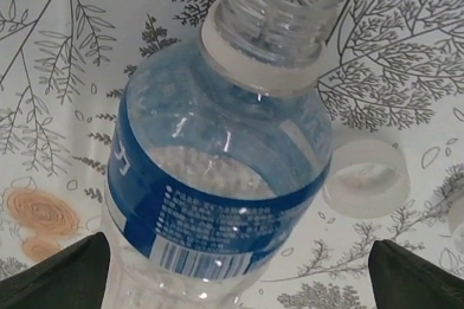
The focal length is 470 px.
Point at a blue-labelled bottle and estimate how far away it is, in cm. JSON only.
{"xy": [221, 153], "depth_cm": 11.5}
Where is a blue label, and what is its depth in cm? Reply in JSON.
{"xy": [200, 235], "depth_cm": 12.8}
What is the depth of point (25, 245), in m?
0.270
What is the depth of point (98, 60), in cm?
16.7
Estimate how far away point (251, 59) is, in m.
0.106
